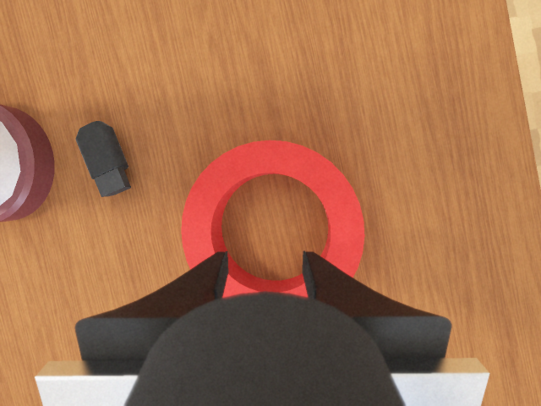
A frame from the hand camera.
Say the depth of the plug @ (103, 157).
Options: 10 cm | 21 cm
21 cm

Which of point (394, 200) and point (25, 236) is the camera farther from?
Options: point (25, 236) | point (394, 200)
point (25, 236)

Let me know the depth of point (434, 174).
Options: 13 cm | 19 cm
19 cm

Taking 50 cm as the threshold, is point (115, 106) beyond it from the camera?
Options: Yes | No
No

